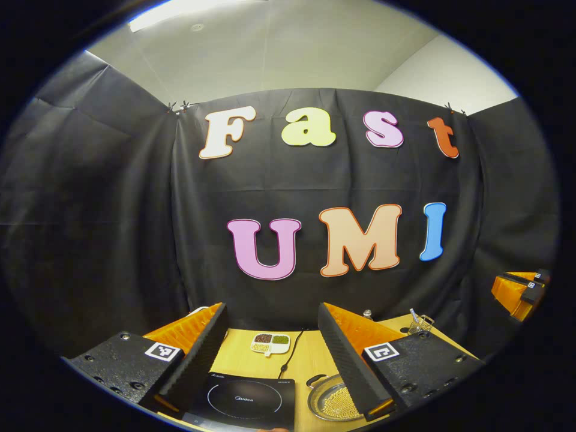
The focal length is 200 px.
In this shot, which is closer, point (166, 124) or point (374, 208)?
point (374, 208)

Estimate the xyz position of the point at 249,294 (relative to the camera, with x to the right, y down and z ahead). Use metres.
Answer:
(-0.163, 0.391, 0.767)

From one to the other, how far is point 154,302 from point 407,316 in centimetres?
120.6

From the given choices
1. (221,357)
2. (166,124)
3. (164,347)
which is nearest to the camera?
(164,347)

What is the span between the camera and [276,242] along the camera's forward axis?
757 mm

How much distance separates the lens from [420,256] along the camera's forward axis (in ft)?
2.220

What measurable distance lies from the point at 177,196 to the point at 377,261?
95.3cm

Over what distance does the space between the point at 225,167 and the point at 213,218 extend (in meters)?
0.269

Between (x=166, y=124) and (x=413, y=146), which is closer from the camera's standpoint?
(x=413, y=146)

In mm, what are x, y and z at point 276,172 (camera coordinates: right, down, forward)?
(-45, -206, 780)

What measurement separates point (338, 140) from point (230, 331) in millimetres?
1091

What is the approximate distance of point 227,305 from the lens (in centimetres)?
76.8

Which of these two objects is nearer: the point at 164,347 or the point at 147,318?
the point at 164,347

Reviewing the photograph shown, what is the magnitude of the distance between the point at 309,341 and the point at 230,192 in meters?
0.814

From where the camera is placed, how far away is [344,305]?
713mm

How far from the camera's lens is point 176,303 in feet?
2.344

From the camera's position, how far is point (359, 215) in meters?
0.699

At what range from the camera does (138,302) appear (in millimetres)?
505

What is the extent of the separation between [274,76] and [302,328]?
1679 mm

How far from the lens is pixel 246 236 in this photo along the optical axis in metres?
0.761

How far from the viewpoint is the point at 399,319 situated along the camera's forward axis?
71.7cm

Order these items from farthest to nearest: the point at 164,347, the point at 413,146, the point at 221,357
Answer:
the point at 413,146, the point at 221,357, the point at 164,347

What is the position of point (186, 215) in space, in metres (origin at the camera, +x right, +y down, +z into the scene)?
(-0.482, -0.006, 0.823)
